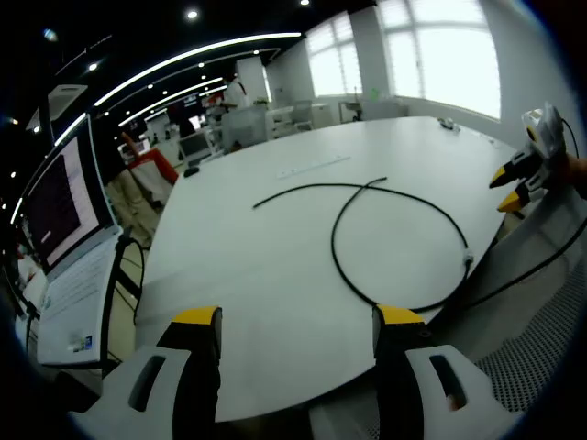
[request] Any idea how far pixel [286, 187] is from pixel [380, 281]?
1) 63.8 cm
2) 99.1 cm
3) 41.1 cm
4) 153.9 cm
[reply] 3
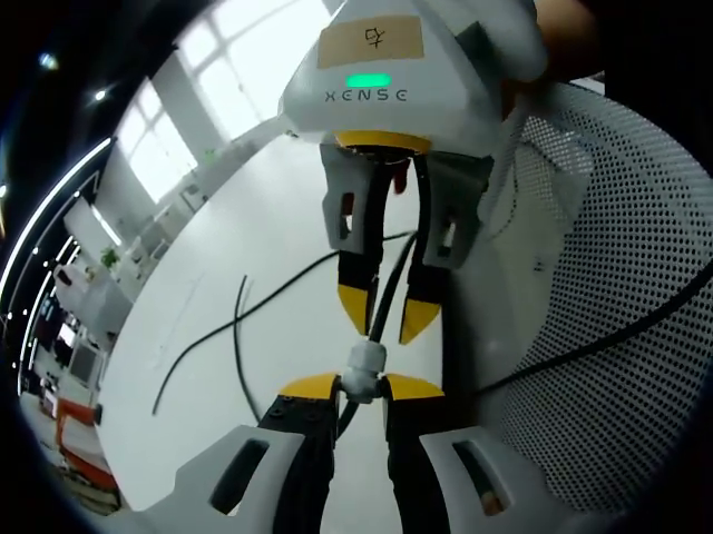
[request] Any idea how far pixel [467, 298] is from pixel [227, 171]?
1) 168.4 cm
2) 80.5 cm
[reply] 1
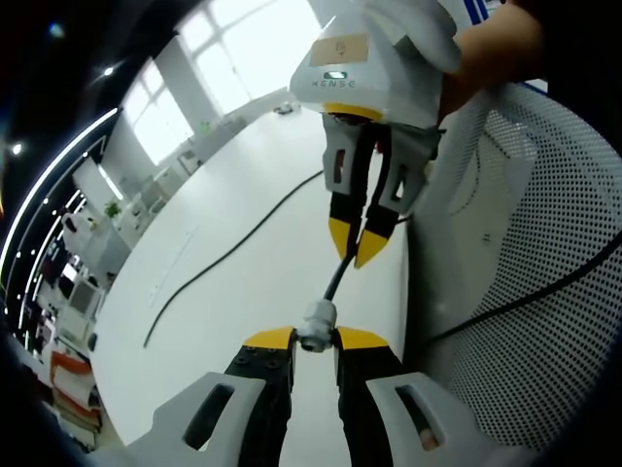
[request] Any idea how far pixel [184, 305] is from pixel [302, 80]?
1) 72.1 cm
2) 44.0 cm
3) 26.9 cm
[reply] 2
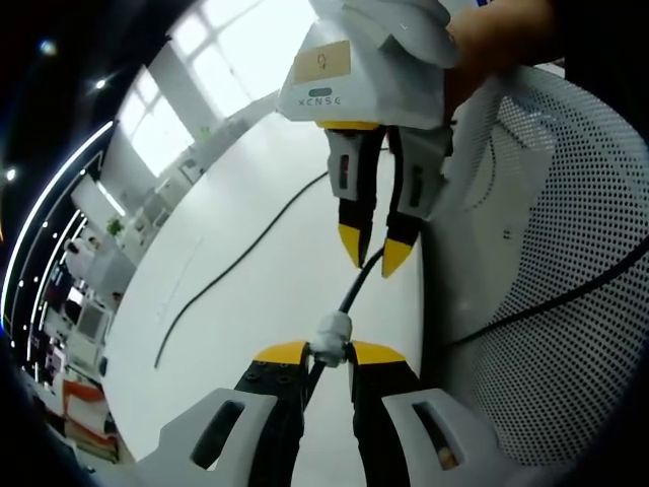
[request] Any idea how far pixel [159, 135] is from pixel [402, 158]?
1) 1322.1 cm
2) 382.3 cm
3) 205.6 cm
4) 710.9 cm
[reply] 2
